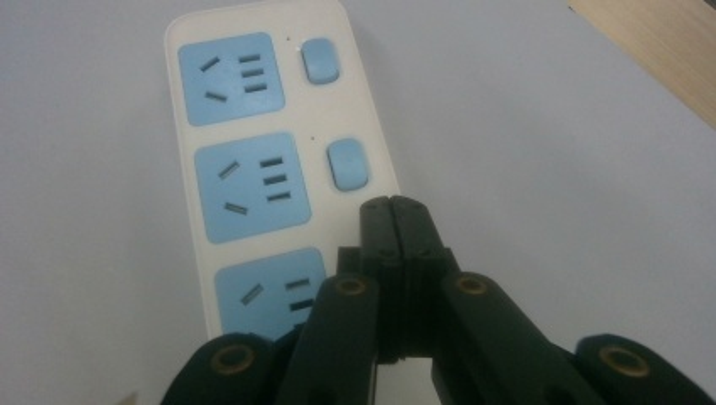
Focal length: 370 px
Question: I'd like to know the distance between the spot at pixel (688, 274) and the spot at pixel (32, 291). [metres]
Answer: 0.268 metres

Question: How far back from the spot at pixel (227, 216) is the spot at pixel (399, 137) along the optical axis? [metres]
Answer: 0.045 metres

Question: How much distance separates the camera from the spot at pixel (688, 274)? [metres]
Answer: 0.160 metres

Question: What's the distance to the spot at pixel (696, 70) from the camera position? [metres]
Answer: 0.214 metres

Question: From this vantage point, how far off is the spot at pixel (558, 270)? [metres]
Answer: 0.155 metres

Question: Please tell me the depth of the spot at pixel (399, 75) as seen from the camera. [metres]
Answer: 0.173 metres

